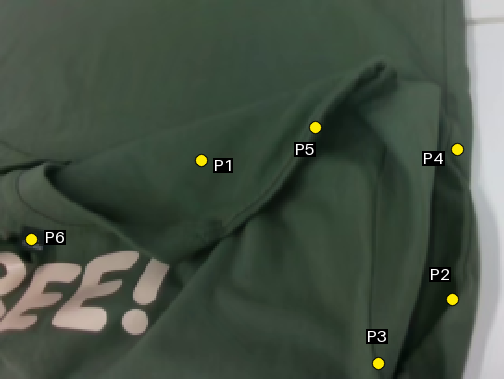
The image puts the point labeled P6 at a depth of 311 millimetres.
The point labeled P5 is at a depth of 280 millimetres.
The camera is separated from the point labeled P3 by 211 millimetres.
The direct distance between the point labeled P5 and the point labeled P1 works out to 73 millimetres.
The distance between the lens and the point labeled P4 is 247 millimetres.
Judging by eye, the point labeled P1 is 297 millimetres from the camera.
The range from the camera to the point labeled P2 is 216 millimetres.
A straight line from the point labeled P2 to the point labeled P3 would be 44 millimetres long.
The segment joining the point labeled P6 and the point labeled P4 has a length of 262 millimetres.
